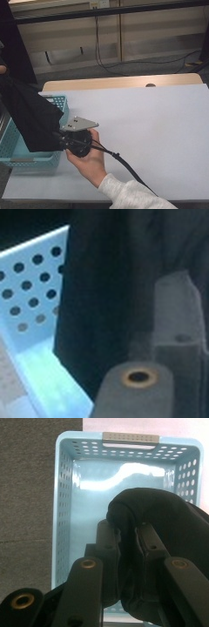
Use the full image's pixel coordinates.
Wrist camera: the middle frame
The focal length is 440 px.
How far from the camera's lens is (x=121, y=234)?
0.162 metres

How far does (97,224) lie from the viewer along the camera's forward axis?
0.547 feet

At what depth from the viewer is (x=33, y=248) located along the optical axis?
13.01 inches

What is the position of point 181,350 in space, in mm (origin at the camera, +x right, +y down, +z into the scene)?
(14, 7, 78)

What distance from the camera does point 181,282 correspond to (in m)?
0.108

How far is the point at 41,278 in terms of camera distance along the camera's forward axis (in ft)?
1.131

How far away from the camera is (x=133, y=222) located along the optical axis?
0.149 meters

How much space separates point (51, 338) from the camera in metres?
0.365

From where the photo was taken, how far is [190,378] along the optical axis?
0.258ft

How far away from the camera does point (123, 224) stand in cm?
15.9
